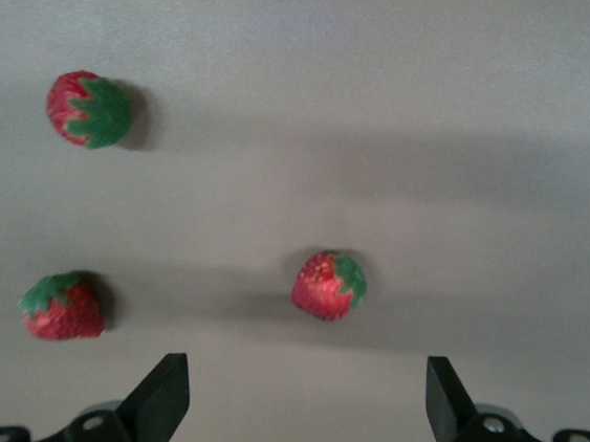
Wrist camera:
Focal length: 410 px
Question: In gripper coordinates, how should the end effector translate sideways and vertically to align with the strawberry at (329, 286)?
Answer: 0.7 centimeters to the right, 2.5 centimeters up.

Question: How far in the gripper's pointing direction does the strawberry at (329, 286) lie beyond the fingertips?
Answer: About 2.8 centimeters.

